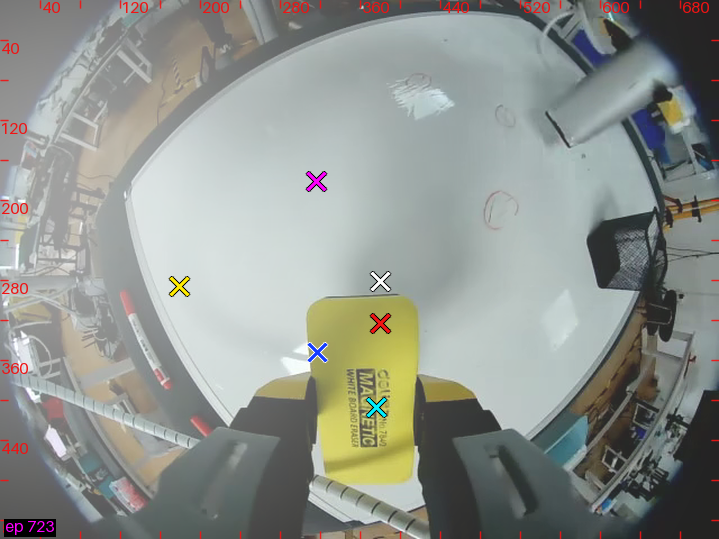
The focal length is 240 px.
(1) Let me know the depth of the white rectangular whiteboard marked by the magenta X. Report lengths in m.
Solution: 0.191 metres
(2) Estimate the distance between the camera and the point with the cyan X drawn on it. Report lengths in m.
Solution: 0.092 metres
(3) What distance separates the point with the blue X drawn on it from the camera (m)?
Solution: 0.095 metres
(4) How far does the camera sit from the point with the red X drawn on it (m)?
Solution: 0.097 metres
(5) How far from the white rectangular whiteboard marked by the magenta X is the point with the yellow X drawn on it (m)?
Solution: 0.179 metres
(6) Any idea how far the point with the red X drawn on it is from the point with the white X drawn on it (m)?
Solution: 0.096 metres
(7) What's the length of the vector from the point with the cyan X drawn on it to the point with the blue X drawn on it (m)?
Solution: 0.036 metres
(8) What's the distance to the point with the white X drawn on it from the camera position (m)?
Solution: 0.191 metres
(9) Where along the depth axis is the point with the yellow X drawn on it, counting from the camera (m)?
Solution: 0.192 metres
